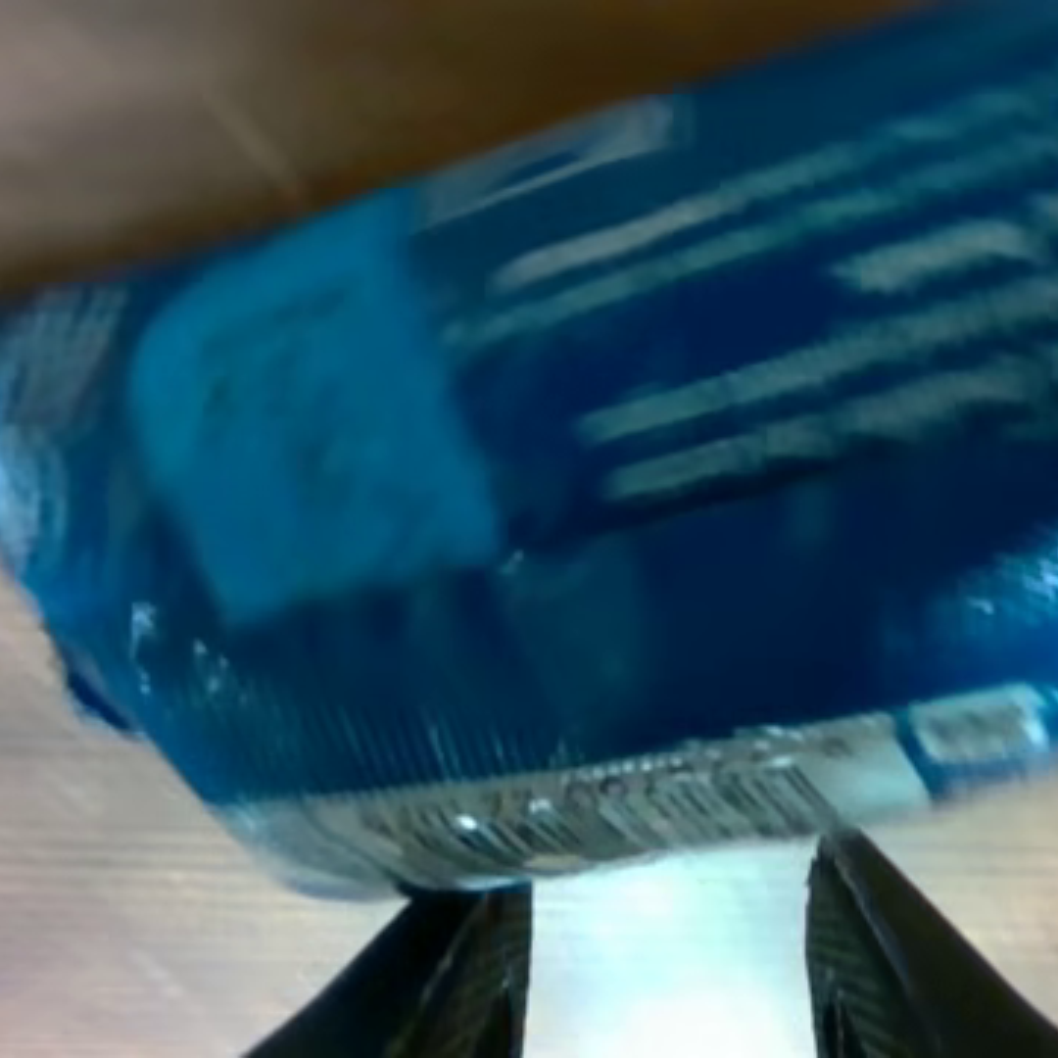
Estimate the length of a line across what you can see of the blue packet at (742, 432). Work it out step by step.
Actual span ≈ 5.6 cm
Endpoints: (656, 97), (843, 820)
Span in the image = √((843 - 656)² + (820 - 97)²) = 747 px
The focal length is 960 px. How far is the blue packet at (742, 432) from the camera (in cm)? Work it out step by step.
Depth = focal length × actual span / span in the image = 960 × 5.6 / 747 = 7.2 cm
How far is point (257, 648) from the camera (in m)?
0.073
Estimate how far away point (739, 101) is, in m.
0.069
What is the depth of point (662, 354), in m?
0.070
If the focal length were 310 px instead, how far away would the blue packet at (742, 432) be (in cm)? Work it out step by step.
Depth = focal length × actual span / span in the image = 310 × 5.6 / 747 = 2.3 cm
